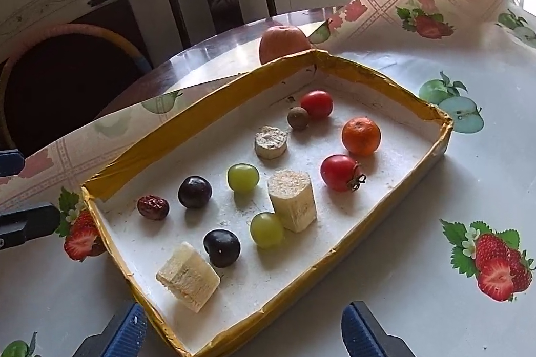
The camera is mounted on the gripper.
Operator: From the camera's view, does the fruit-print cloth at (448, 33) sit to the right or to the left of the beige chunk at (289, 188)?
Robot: right
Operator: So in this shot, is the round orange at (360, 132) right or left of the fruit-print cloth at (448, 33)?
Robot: left
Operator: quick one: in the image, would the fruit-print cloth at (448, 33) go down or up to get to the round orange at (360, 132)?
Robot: down
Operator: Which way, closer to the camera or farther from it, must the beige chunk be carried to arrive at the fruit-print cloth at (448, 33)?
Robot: farther
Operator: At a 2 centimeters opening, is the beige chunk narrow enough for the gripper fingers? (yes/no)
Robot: no
